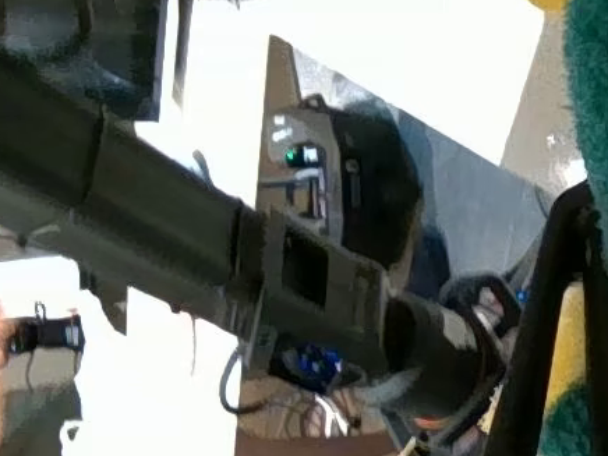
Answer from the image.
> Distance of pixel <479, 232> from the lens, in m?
Roughly 2.276 meters from the viewpoint.
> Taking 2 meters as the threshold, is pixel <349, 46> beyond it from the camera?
No.
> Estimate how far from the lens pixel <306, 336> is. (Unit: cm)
Close to 58.2 centimeters.
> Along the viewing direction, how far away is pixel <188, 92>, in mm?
Estimated at 1493 millimeters.
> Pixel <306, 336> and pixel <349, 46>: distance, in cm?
Roughly 42.3 centimeters.
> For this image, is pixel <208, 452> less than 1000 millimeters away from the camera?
No.
